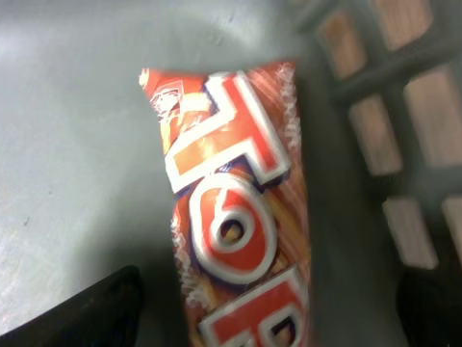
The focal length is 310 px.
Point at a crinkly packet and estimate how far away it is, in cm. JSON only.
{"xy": [227, 112], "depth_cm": 8.8}
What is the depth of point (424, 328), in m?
0.081
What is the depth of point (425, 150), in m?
0.088
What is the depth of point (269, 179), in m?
0.090
